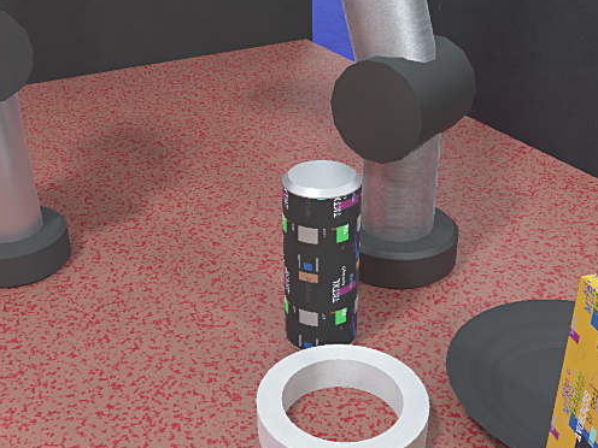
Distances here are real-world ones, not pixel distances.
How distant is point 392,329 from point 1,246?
12.80 inches

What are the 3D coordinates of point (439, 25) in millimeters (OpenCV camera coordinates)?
(222, -313, 1211)

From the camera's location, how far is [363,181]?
62.5 cm

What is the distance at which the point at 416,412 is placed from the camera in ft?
1.527

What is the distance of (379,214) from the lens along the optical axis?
24.36 inches

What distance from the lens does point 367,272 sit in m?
0.622

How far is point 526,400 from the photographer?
0.503 meters

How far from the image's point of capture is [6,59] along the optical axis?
55.7 cm

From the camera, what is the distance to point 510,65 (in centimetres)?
109.3

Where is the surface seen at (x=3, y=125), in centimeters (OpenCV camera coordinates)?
(-23.0, -7.6, 58.6)

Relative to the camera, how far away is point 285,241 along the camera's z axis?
52.1 cm

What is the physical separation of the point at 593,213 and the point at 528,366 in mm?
260

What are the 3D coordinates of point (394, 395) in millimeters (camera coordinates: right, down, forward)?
(62, 111, 495)

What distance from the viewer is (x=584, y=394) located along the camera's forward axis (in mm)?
301
